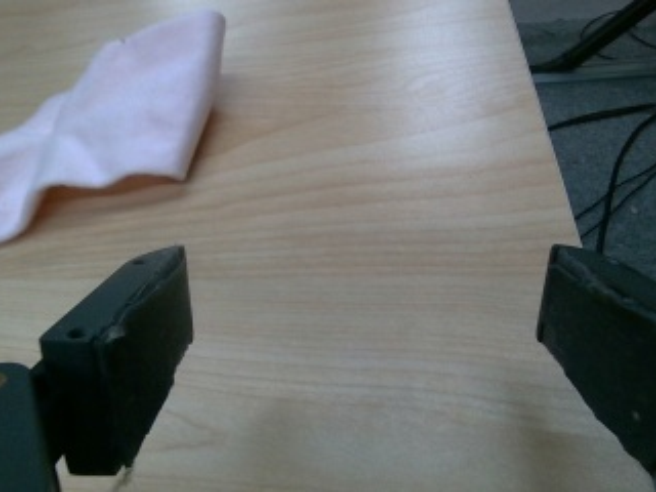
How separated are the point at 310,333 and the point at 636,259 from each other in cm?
100.4

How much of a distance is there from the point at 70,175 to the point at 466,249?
15.4cm

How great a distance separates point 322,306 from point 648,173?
118.8 centimetres

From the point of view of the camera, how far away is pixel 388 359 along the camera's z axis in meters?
0.122

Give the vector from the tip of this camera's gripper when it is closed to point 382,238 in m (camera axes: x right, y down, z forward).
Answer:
(0.009, -0.009, 0.036)

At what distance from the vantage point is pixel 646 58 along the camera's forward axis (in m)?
1.276

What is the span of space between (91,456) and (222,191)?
120 millimetres

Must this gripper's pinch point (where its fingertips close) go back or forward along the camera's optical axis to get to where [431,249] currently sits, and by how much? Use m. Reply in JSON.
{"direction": "forward", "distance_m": 0.030}

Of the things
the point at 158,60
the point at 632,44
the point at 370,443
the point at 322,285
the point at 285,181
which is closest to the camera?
the point at 370,443

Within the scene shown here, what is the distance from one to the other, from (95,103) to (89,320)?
0.156 metres

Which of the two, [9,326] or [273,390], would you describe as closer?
[273,390]

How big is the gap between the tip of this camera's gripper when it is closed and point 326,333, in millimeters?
28

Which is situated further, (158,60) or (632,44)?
(632,44)

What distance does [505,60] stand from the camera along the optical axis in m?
0.201

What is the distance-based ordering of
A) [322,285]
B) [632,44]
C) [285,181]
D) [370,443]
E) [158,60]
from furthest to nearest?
[632,44] → [158,60] → [285,181] → [322,285] → [370,443]

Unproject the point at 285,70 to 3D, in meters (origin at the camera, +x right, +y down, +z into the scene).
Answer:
(-0.021, -0.088, 0.224)

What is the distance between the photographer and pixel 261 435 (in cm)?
11.5

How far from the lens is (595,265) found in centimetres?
8.1

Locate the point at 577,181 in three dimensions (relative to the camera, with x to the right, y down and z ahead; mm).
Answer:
(595, -154, 1058)

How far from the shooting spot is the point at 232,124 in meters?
0.202

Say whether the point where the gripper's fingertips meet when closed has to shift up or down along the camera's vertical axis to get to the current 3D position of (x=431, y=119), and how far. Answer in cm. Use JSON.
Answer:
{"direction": "up", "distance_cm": 5.8}

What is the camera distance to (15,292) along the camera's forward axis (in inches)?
6.25

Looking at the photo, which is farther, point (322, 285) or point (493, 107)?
point (493, 107)

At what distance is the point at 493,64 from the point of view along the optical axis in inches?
7.87

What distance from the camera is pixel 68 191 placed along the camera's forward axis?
0.623 feet

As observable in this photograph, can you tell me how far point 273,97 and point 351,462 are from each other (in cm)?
16.3

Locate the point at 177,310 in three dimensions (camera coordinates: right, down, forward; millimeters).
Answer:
(-30, 13, 89)
